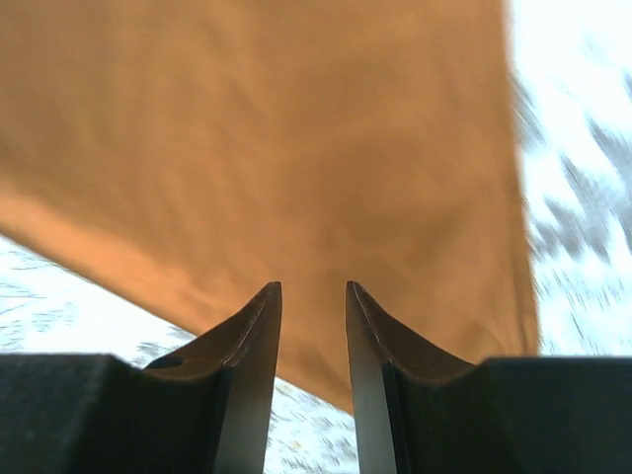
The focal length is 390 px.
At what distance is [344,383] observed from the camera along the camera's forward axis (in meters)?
0.25

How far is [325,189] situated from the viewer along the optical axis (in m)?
0.19

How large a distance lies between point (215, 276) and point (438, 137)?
142mm

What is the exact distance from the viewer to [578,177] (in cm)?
17.8

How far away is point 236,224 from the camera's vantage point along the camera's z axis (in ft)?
0.69

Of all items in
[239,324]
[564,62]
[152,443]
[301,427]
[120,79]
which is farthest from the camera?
[301,427]

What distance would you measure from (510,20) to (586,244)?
11.2cm

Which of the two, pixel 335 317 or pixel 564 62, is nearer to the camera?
pixel 564 62

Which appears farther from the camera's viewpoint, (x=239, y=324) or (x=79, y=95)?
(x=79, y=95)

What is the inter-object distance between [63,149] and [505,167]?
22.3cm

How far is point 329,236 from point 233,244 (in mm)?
54

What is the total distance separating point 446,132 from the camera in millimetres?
175

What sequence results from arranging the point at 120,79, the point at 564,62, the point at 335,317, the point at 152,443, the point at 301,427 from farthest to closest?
1. the point at 301,427
2. the point at 335,317
3. the point at 120,79
4. the point at 564,62
5. the point at 152,443

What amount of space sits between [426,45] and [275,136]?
7.7 cm

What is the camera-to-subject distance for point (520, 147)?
17.4 cm

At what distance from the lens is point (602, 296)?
20.2 centimetres

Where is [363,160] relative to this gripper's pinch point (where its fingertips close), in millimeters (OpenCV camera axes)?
(24, -58, 36)

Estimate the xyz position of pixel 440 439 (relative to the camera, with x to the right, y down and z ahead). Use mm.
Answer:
(14, 23, 45)

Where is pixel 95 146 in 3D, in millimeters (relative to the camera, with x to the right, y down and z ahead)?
(-115, -49, 200)

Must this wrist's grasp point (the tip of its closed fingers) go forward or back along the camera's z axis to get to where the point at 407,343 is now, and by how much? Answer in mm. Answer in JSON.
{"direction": "back", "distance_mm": 62}

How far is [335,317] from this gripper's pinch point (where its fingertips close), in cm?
8.2

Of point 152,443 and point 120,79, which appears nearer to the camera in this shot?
point 152,443

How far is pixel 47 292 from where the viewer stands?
24.9 cm

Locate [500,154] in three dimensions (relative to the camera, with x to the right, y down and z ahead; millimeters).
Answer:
(84, -40, 176)

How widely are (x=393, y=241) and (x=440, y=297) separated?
42 millimetres

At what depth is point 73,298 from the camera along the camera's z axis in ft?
0.81

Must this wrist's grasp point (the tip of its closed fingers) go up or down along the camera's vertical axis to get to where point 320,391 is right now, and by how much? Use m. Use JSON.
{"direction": "down", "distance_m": 0.080}
